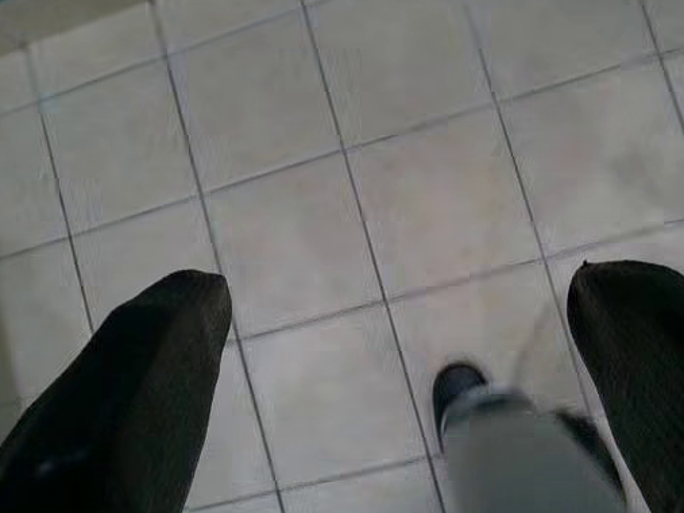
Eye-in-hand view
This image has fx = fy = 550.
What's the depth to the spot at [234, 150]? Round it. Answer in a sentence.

In camera coordinates, the spot at [234, 150] has a depth of 72 centimetres.

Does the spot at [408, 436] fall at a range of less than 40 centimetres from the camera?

No.

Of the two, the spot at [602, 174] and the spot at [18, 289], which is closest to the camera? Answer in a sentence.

For the spot at [602, 174] versus the spot at [18, 289], closer to the camera is the spot at [602, 174].

